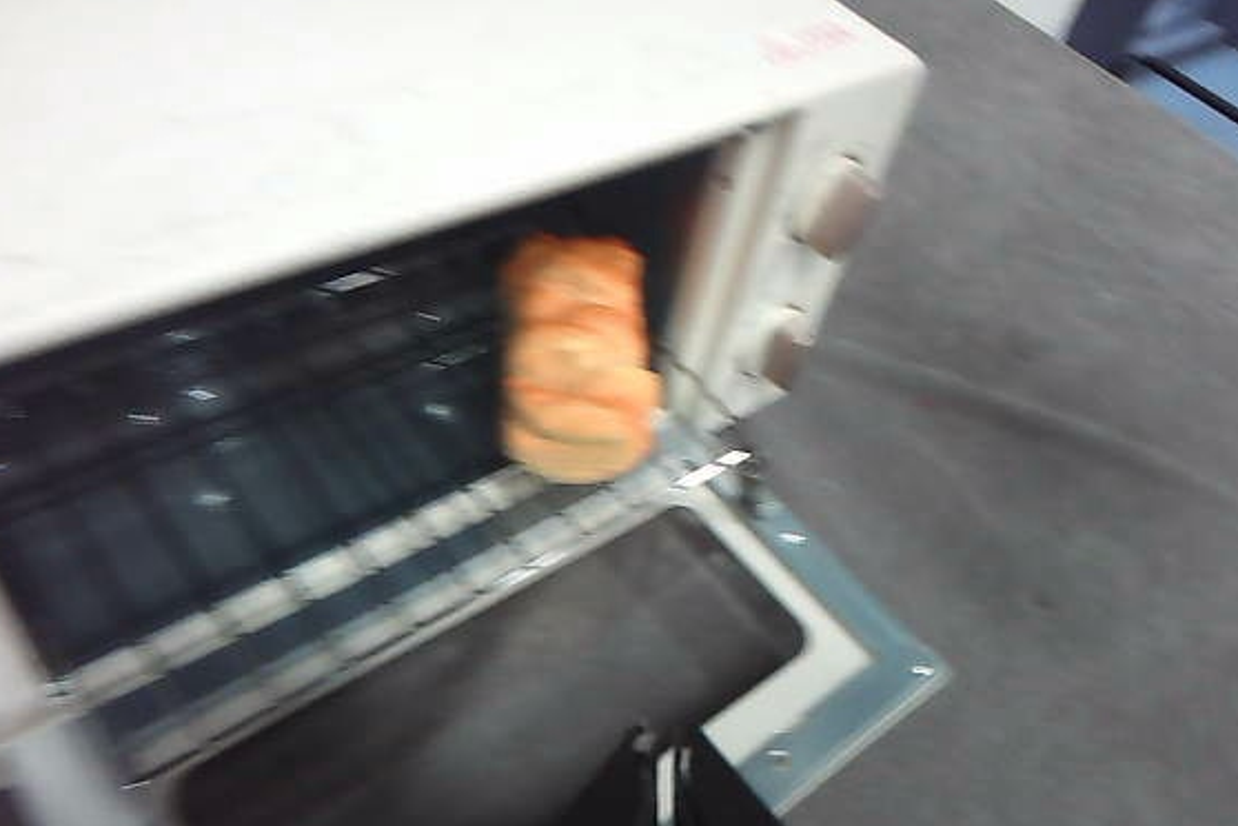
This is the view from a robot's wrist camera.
The physical width of the bread at pixel 575,354 comes out to 0.054 metres.
The length of the bread at pixel 575,354 is about 0.098 metres.
The bread at pixel 575,354 and the lowered door at pixel 493,756 are 0.157 metres apart.
